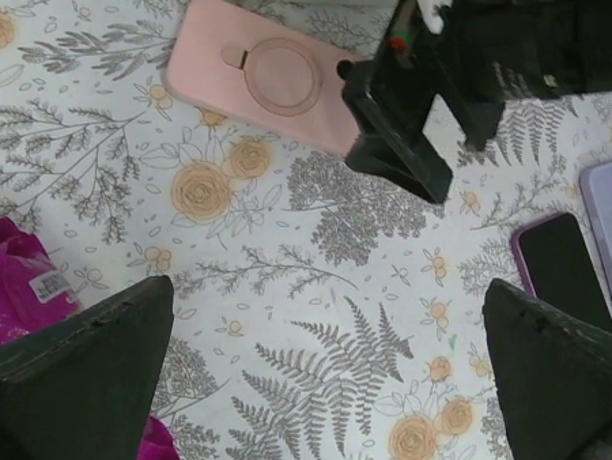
Measured from the camera, the farther of the spot at pixel [391, 304] and the spot at pixel [555, 64] is the spot at pixel [391, 304].
distance from the spot at pixel [327, 366] to the spot at pixel [377, 204] is roughly 12.4 centimetres
The camera depth at the spot at pixel [131, 238] is 34.3 centimetres.
The spot at pixel [286, 217] lies at roughly 37.5 centimetres from the camera.
From the lens, the spot at pixel [327, 366] is about 37.5 centimetres away.
The estimated distance from the spot at pixel [286, 217] to the spot at pixel [131, 238] is 10.4 centimetres.
